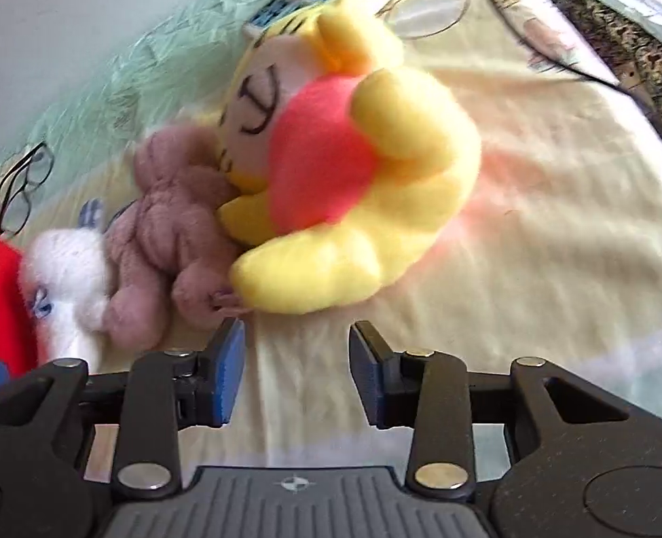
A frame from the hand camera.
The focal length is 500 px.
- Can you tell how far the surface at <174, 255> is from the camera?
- It's 11.6 inches away.
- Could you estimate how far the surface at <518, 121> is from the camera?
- I'd estimate 9.9 inches.
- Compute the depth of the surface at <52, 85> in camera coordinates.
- It's about 25.1 inches away.
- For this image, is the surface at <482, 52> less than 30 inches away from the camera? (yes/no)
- yes
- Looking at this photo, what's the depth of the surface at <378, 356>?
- Maybe 4.4 inches.
